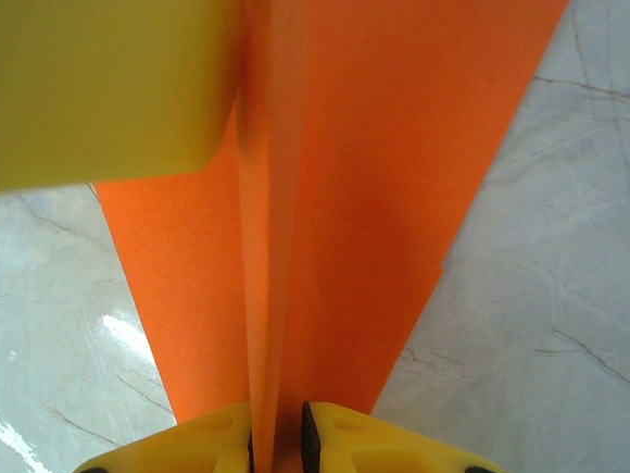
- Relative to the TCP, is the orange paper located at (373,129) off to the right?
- yes
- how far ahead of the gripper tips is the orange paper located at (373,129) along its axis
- approx. 2.1 cm
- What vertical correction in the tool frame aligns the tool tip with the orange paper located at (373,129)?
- 5.9 cm up
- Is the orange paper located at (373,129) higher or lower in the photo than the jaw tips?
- higher
